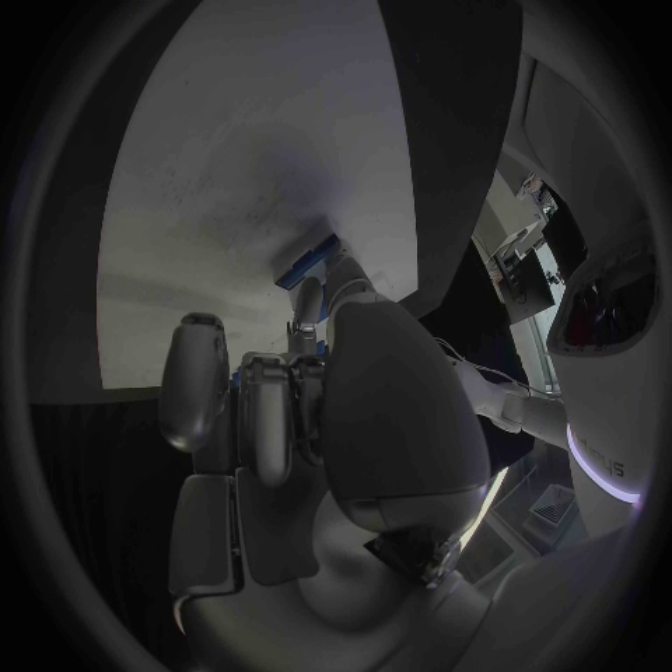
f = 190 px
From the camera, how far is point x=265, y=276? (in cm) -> 14.3 cm, roughly.
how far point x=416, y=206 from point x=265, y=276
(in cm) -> 14.0 cm
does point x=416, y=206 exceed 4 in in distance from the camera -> Yes.
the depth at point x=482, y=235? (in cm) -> I'd say 115.4 cm.
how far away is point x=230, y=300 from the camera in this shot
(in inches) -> 5.7 in, roughly.
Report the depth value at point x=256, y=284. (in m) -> Maybe 0.147 m.
